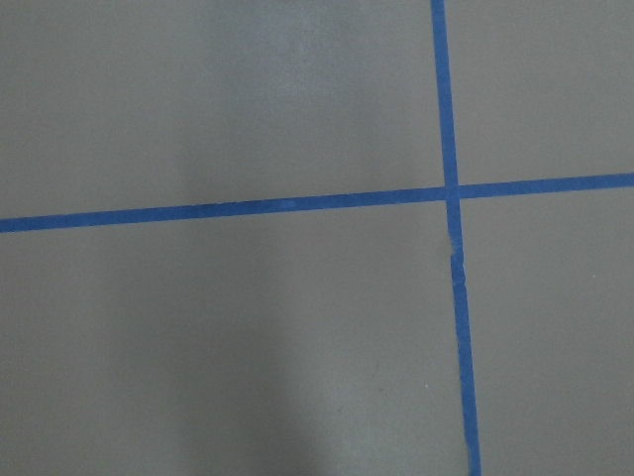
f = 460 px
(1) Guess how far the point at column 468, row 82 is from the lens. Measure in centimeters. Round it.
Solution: 34
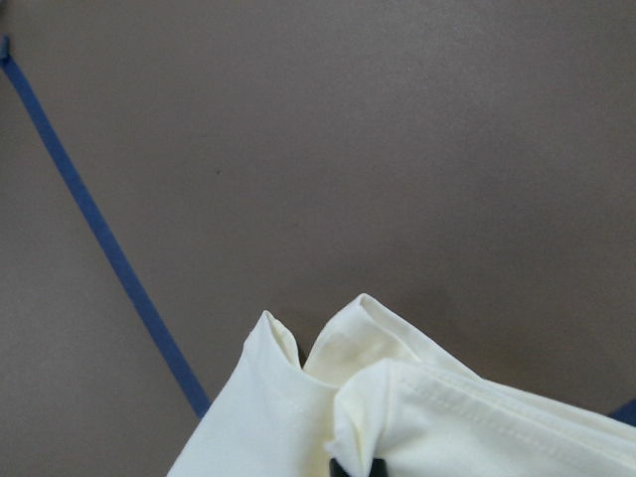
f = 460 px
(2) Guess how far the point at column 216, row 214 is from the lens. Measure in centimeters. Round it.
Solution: 23
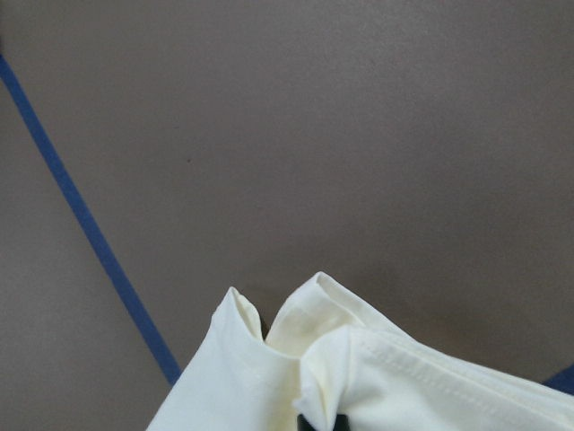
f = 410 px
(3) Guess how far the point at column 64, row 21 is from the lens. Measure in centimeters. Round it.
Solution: 27
